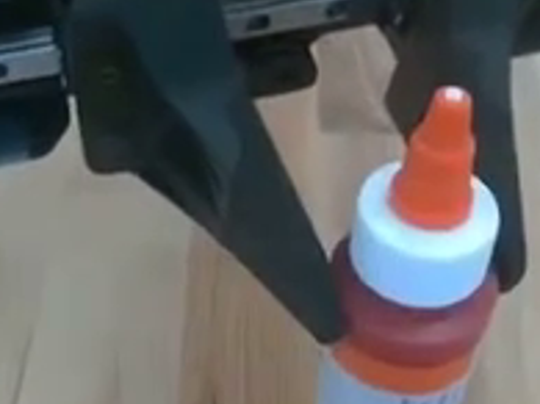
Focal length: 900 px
The bottle near [394, 363] — depth, in metres? About 0.180 metres
Pixel [427, 40] — depth, in metres? About 0.213 metres
Pixel [250, 236] — depth, in metres? About 0.180 metres
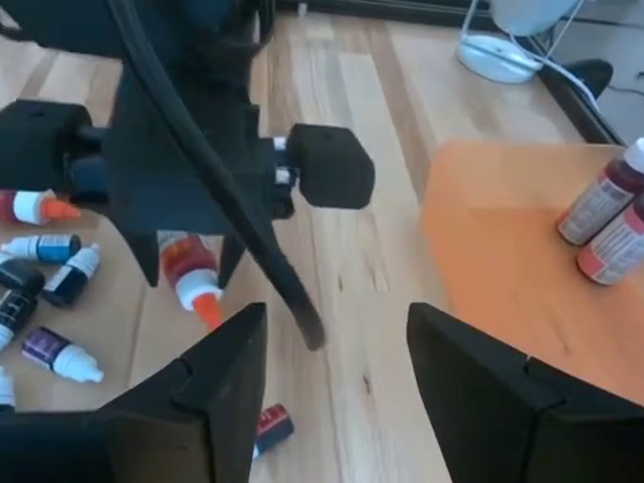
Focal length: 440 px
Pixel [306, 85] — depth, in metres? About 0.484 metres
The mat near [510, 309] — depth, in metres? About 0.337 metres
Pixel [211, 266] — depth, in metres? About 0.280 metres
